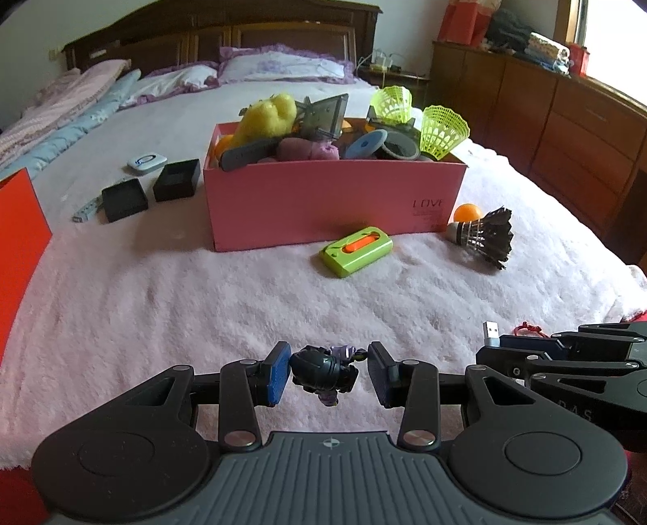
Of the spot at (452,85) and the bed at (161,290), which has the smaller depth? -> bed at (161,290)
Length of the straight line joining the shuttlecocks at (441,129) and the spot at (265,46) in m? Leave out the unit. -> 1.627
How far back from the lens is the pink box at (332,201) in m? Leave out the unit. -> 0.292
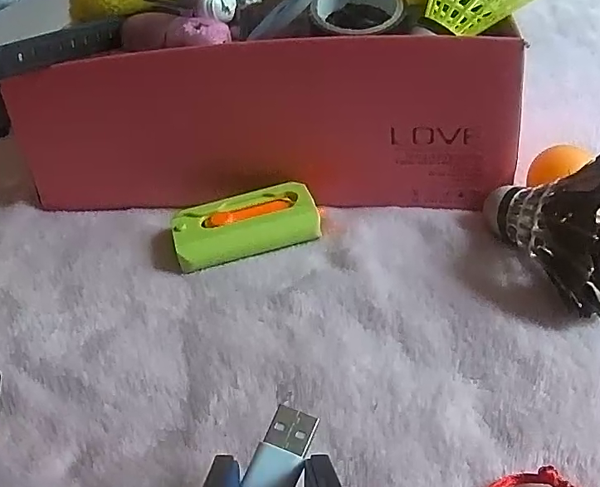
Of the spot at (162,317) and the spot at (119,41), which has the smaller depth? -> spot at (162,317)
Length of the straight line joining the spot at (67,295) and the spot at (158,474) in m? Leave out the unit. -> 0.119
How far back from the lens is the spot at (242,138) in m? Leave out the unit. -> 0.304
